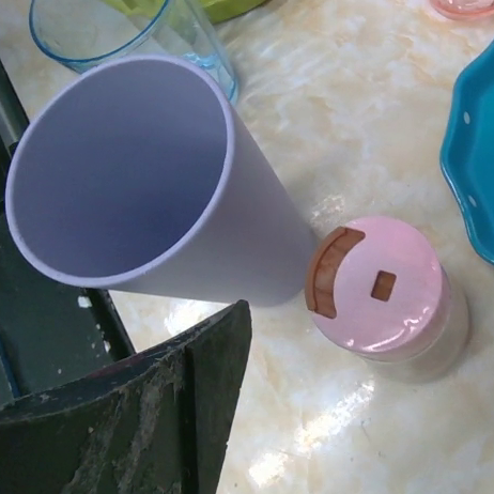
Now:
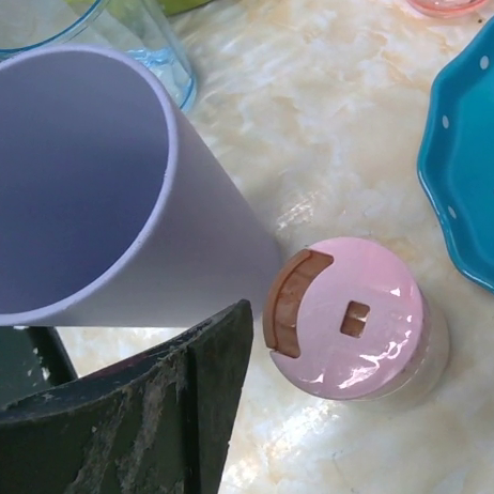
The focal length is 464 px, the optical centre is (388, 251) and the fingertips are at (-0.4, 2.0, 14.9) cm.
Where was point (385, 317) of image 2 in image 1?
[409, 284]
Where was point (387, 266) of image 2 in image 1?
[412, 241]
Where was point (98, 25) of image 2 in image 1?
[156, 34]
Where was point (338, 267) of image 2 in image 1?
[369, 242]
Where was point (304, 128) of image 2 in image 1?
[336, 126]
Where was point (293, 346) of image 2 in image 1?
[330, 309]
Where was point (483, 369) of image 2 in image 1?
out of view
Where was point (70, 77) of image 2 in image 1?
[141, 83]
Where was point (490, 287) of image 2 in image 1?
out of view
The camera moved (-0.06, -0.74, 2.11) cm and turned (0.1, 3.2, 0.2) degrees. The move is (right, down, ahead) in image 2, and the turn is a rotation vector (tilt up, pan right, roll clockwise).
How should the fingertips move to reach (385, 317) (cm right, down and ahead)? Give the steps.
Same point in image 1: (409, 284)
Lens distortion: small
Without the rotation = (409, 284) rotated by (-0.1, -3.2, -0.2) degrees = (383, 285)
Disparity in y = 285 - 317 = -32 px
Pixels from centre = 285 - 251 = 34 px
Depth = (focal length * move down - pixels from centre * move ahead) / disparity = (464 * (-0.74) - 34 * 2.11) / (-32) = (-343.36 - 71.74) / (-32) = -415.1 / (-32) = 13.0 cm
Right of the camera = (x - centre x) * depth / focal length = (385 - 388) * 13.0 / 464 = -0.1 cm
Down from the camera = (y - centre y) * depth / focal length = (317 - 251) * 13.0 / 464 = 1.8 cm
From the fingertips = (right, down, depth) - fingertips = (-0.1, 1.8, 13.0) - (-0.4, 2.0, 14.9) = (0.3, -0.2, -1.9) cm
Between the fingers? maybe
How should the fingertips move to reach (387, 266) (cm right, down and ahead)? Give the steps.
Same point in image 1: (412, 241)
Lens distortion: small
Without the rotation = (412, 241) rotated by (-0.1, -3.2, -0.2) degrees = (386, 242)
Disparity in y = 242 - 266 = -24 px
Pixels from centre = 242 - 251 = -9 px
Depth = (focal length * move down - pixels from centre * move ahead) / disparity = (464 * (-0.74) - (-9) * 2.11) / (-24) = (-343.36 - (-18.99)) / (-24) = -324.37 / (-24) = 13.5 cm
Right of the camera = (x - centre x) * depth / focal length = (387 - 388) * 13.5 / 464 = 0.0 cm
Down from the camera = (y - centre y) * depth / focal length = (266 - 251) * 13.5 / 464 = 0.4 cm
From the fingertips = (right, down, depth) - fingertips = (0.0, 0.4, 13.5) - (-0.4, 2.0, 14.9) = (0.4, -1.6, -1.4) cm
Between the fingers? no
